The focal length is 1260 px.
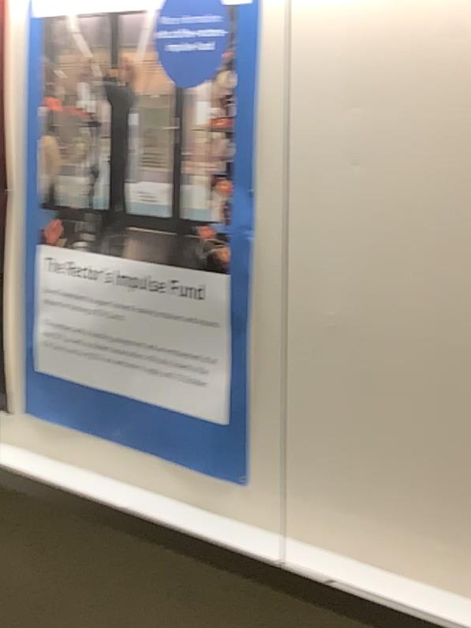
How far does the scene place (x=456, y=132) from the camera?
2.22m

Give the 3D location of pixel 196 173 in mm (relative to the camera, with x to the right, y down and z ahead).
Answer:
(-85, -302, 2700)

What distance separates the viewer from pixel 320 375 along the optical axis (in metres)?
2.52

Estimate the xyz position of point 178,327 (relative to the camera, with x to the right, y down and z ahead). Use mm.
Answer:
(-127, 30, 2791)

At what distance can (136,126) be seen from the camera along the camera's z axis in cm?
282

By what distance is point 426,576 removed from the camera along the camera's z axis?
238cm

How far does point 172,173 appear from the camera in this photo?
108 inches

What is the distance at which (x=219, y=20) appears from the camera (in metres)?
2.61

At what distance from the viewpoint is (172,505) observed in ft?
9.19

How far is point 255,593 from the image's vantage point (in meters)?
2.74

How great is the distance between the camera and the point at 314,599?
2507mm
